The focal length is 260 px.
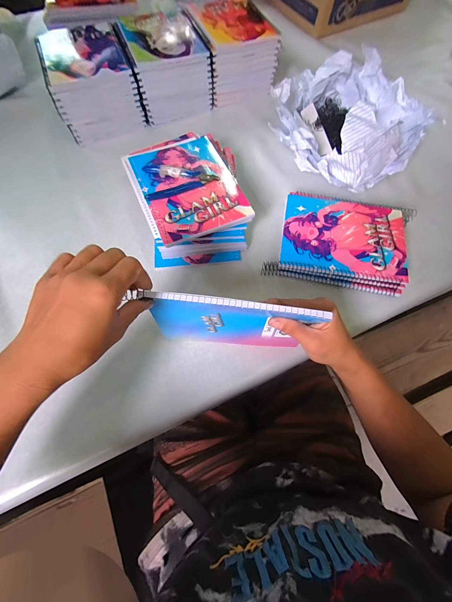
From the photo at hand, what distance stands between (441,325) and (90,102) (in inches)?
52.67

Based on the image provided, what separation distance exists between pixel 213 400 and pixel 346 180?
1.476 ft

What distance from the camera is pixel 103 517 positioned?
1.517 feet

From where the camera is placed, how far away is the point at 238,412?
0.522 meters

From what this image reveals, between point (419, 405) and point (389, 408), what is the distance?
847 mm

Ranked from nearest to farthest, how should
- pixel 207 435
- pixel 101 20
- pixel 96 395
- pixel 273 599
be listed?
pixel 273 599 → pixel 96 395 → pixel 207 435 → pixel 101 20

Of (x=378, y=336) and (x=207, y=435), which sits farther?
(x=378, y=336)

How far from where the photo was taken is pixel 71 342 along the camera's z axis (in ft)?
0.638

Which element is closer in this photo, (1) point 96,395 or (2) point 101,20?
(1) point 96,395

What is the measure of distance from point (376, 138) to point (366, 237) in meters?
0.168

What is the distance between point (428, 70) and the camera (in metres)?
0.845

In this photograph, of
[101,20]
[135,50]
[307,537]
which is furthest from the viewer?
[101,20]

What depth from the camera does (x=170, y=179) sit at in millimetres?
431

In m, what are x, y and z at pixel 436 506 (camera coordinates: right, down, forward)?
(0.242, 0.237, 0.303)

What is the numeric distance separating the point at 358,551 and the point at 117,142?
0.767 meters

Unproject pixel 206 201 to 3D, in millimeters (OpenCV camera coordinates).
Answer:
(-31, -156, 412)

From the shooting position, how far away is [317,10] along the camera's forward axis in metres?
0.719

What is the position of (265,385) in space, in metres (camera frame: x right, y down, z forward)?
(0.082, 0.174, 0.539)

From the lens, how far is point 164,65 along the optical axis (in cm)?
51.7

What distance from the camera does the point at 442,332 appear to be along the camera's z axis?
1046 millimetres

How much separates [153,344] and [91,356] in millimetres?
186

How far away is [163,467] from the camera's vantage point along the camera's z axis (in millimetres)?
426

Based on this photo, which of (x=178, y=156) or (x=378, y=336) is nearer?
(x=178, y=156)
